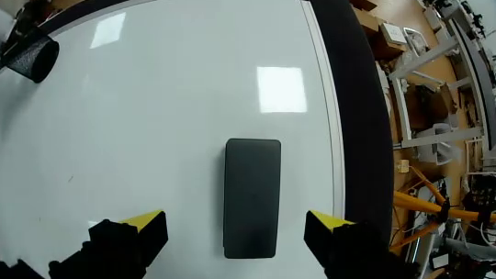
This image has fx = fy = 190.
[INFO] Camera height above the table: 199 millimeters
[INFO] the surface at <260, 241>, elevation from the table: 40 millimeters
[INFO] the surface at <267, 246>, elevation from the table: 41 millimeters
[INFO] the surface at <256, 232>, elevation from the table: 40 millimeters
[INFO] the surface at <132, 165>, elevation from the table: 0 millimeters
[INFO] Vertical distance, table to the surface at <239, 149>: 38 millimeters
